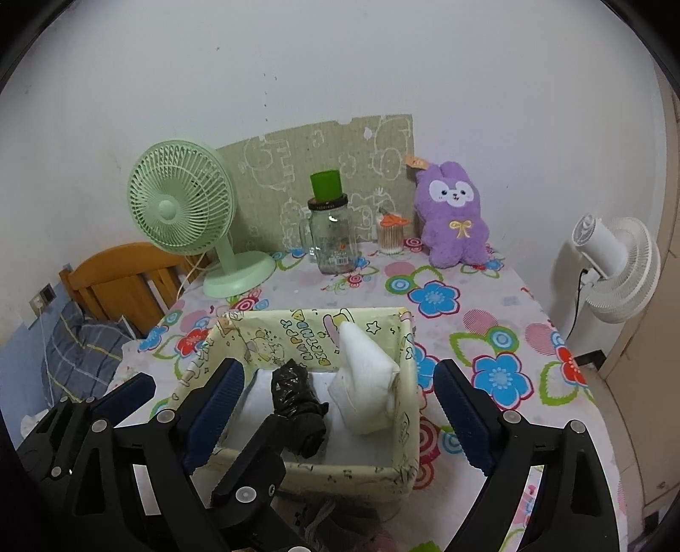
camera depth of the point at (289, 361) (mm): 275
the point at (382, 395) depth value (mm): 191
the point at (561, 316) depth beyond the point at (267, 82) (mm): 259
